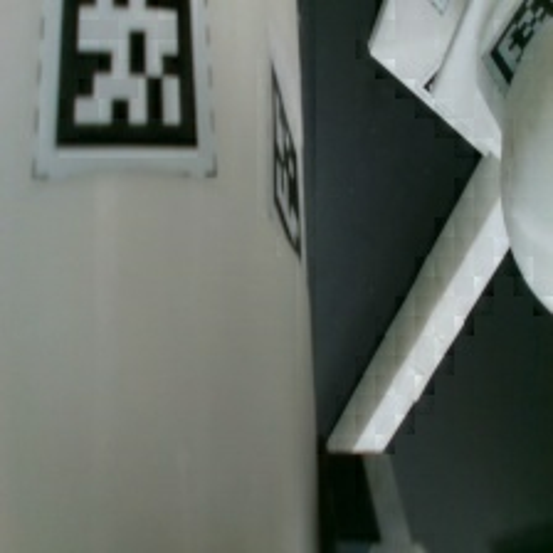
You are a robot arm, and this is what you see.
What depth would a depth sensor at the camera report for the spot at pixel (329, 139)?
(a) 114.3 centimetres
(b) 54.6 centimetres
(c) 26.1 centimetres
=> c
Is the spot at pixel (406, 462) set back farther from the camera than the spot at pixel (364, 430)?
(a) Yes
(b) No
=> a
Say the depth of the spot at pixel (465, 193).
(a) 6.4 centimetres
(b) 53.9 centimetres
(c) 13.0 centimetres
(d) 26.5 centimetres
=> d
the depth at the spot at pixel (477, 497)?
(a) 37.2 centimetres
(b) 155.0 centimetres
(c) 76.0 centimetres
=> a
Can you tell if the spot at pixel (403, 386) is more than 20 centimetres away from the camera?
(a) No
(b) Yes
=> b
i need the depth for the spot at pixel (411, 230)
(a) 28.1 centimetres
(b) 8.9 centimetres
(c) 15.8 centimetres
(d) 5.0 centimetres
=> a
